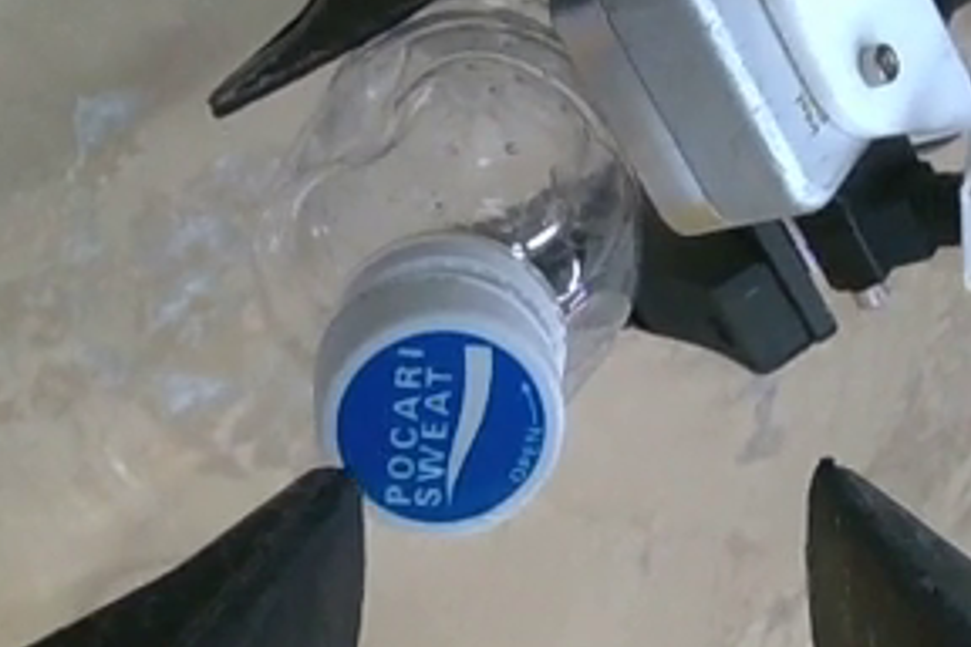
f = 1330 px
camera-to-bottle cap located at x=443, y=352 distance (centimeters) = 15
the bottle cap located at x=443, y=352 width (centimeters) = 3
